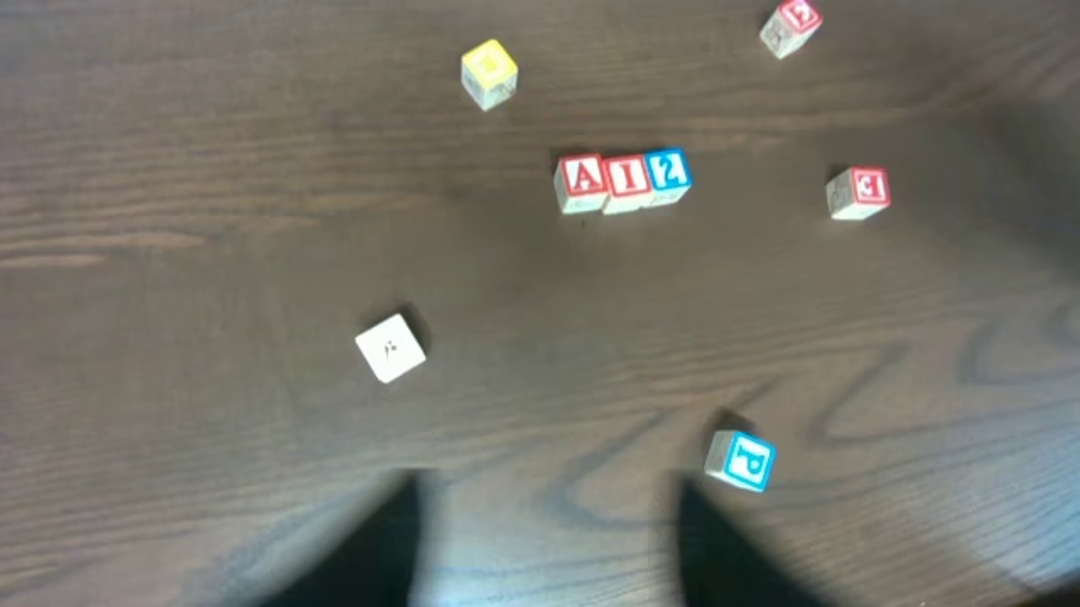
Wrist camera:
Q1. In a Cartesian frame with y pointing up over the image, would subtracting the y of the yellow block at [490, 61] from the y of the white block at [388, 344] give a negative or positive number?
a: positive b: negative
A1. b

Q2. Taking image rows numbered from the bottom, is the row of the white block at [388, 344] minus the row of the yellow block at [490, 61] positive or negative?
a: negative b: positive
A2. a

